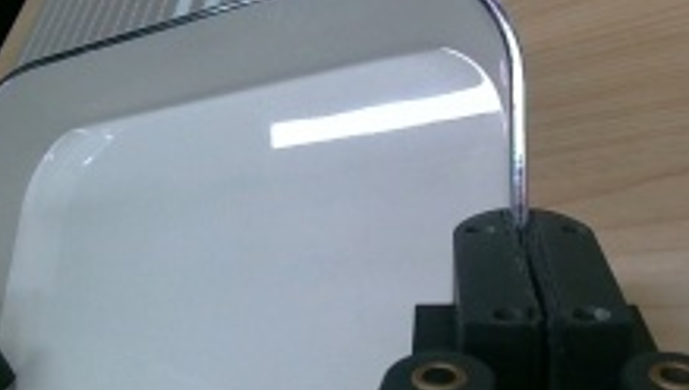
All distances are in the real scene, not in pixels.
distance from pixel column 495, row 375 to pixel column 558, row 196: 12.7 centimetres
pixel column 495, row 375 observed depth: 7.5 centimetres
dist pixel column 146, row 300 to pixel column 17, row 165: 5.4 centimetres
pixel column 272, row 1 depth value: 17.1 centimetres
